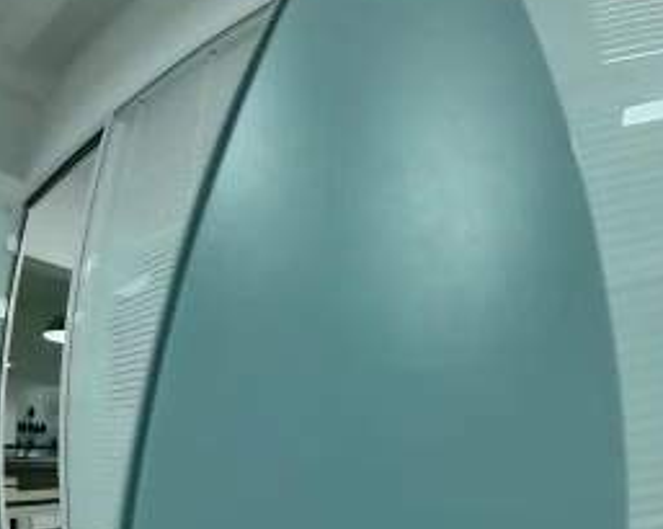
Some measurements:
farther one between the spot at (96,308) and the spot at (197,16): The spot at (197,16)
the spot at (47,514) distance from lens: 1.672 metres
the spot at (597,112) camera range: 0.534 metres
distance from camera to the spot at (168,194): 1.062 metres
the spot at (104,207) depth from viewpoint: 1.254 metres
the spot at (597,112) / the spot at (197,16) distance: 1.374 metres
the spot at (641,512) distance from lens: 0.340 metres
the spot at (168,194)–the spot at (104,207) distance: 0.373 metres
